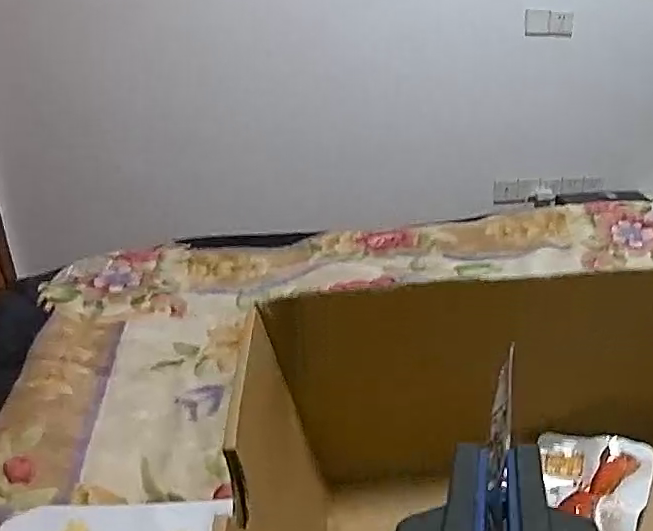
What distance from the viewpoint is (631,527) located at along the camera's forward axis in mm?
265

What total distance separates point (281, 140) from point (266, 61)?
268 mm

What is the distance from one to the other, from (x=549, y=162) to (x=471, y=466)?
2141mm

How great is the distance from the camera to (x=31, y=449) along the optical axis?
0.69 meters

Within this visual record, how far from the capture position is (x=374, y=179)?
2.08 m

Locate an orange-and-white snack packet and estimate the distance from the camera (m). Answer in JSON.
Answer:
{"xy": [600, 477], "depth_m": 0.294}

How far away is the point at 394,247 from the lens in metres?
1.27

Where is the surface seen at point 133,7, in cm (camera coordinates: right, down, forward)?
(-66.6, -81.2, 179.8)

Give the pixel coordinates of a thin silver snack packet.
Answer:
(503,412)

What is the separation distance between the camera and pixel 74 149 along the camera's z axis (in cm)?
198.8

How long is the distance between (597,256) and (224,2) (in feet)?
4.49

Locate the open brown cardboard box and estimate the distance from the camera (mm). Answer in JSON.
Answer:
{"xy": [506, 331], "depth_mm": 304}

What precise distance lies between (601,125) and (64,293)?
1.80 m

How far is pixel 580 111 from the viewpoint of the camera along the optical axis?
1977 millimetres

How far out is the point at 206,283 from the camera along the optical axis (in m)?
1.21

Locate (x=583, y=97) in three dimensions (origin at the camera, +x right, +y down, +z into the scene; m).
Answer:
(0.866, -0.603, 1.954)

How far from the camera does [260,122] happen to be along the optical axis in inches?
77.93

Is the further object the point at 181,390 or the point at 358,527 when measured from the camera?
the point at 181,390

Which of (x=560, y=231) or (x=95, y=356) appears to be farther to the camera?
(x=560, y=231)

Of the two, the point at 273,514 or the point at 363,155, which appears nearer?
the point at 273,514
